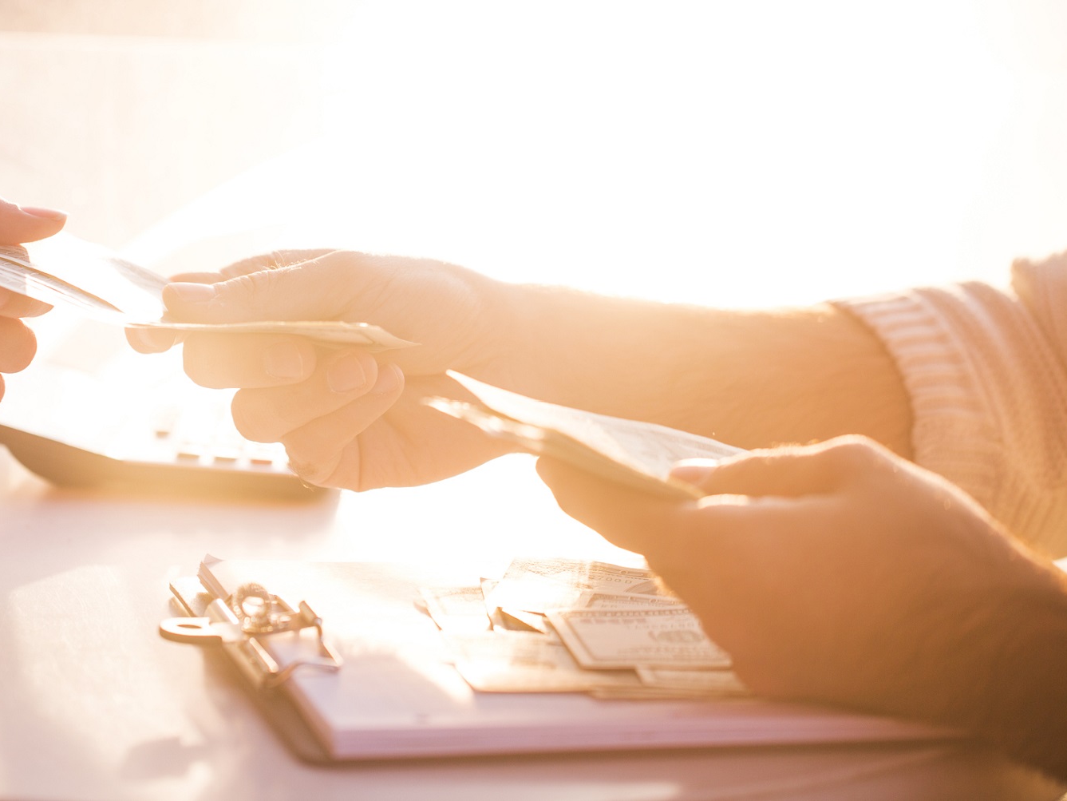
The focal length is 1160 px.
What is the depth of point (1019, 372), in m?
0.487
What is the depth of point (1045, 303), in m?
0.511
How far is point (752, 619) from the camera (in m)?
0.302
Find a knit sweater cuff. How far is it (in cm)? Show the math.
Position in the image: (937, 391)
Edge pixels: (887, 295), (993, 501)
Size in pixels = sqrt((993 - 887)^2 + (501 - 295)^2) = 232 px
Physical size: about 9.7 cm
Distance = focal length * physical size / size in pixels = 1160 * 9.7 / 232 = 48.5 cm
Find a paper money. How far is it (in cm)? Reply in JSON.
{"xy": [124, 289], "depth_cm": 43.7}
